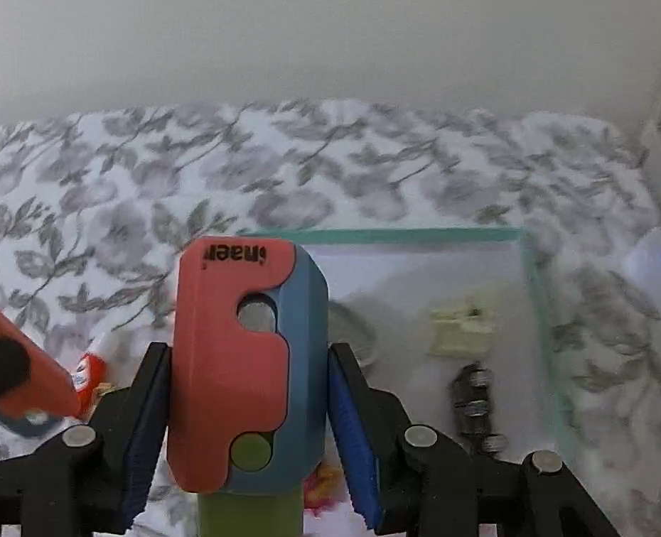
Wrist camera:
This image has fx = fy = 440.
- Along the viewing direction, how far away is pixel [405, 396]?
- The camera is 29.2 centimeters from pixel [405, 396].
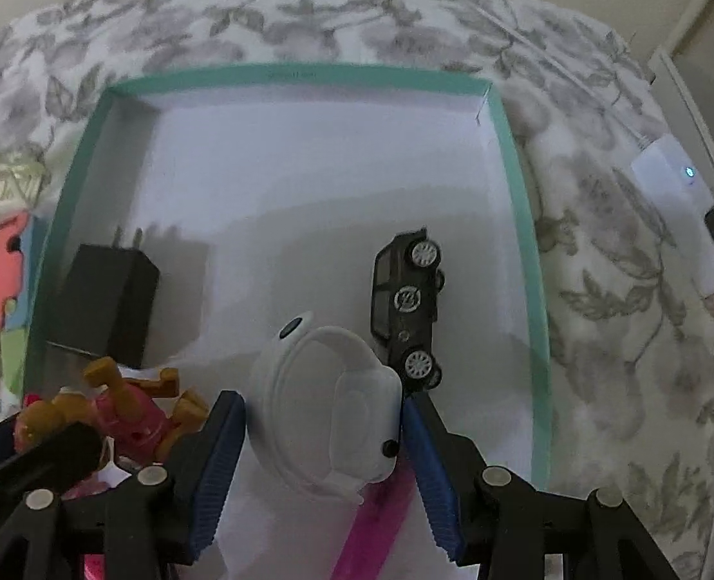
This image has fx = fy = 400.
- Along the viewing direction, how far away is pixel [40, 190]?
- The camera is 18.9 centimeters from pixel [40, 190].
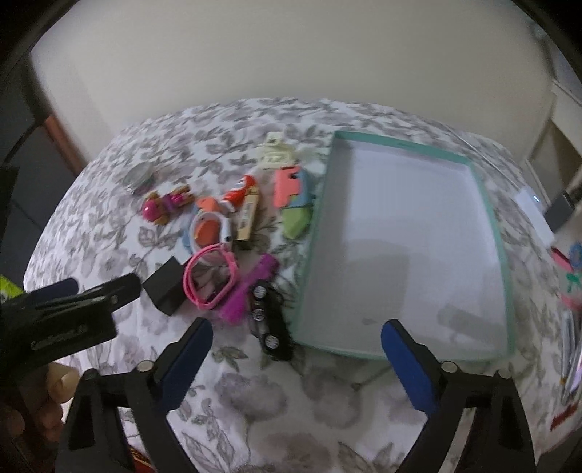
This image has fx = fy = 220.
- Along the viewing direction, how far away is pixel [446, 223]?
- The camera is 23.3 centimeters from pixel [446, 223].
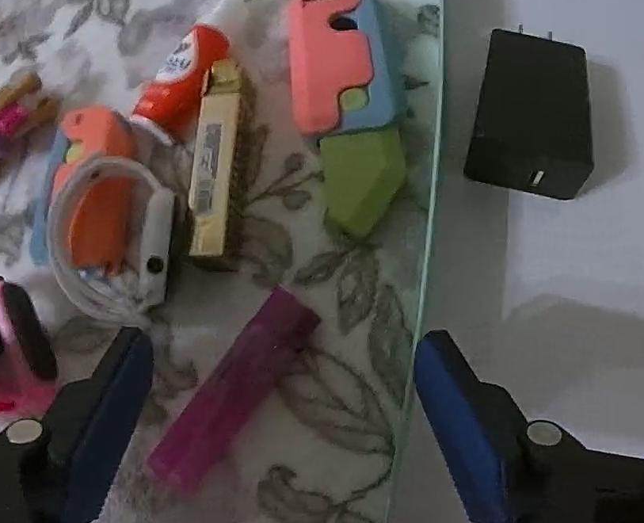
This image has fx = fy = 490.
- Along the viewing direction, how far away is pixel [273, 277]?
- The camera is 17.5 centimeters from pixel [273, 277].
